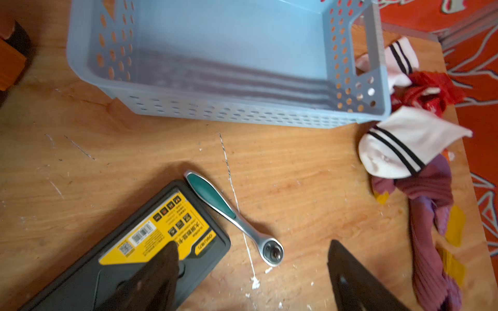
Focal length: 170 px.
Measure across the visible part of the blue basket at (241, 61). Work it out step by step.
Real size ≈ 29.7 cm
Edge pixels: (69, 64), (383, 64)
Size in pixels = 383 - 69 = 314 px
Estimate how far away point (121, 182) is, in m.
0.18
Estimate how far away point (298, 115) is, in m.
0.18
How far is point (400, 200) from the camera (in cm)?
31.3
